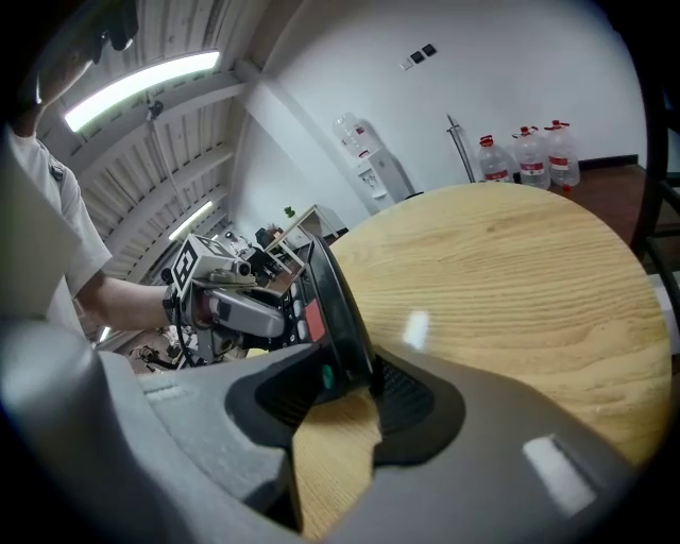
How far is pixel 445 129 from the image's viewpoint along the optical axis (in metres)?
0.968

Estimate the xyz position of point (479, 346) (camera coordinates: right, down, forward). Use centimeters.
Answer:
(10.9, 6.6, 9.9)

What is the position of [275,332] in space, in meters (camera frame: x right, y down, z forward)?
(-0.067, 0.064, 0.142)

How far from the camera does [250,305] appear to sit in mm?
139

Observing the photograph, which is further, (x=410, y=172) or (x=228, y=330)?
(x=410, y=172)

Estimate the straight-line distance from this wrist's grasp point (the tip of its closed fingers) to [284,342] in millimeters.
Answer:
71

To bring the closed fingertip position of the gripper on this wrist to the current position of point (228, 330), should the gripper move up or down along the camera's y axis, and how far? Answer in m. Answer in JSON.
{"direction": "down", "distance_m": 0.025}

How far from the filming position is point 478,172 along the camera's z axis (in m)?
1.072

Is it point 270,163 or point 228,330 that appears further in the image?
point 270,163

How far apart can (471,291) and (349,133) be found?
160.9 cm

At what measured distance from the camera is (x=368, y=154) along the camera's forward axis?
4.279 feet

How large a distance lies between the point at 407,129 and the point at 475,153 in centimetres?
63.5

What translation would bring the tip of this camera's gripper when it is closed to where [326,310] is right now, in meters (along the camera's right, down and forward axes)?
(-0.006, -0.021, 0.004)

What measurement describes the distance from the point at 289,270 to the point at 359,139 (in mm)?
2661

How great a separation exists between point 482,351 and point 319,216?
108.88 inches

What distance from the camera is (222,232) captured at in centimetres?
399.5

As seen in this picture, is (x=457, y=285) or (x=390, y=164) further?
(x=390, y=164)

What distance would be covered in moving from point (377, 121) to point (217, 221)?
4.846 meters

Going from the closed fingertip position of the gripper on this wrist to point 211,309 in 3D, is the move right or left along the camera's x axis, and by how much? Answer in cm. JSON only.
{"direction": "left", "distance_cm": 13.8}

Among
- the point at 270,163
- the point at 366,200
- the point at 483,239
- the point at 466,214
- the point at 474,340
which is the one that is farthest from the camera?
the point at 270,163

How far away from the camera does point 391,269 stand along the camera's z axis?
0.241 meters

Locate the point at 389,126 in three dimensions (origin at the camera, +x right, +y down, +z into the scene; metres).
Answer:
(0.408, -1.285, 1.185)

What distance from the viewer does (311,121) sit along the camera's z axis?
138.4 centimetres

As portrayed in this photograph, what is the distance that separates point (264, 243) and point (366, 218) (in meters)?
2.675

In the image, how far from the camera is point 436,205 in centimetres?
29.0

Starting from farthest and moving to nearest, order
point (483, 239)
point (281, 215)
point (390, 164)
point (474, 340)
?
point (281, 215) > point (390, 164) > point (483, 239) > point (474, 340)

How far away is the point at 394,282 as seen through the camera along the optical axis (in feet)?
0.717
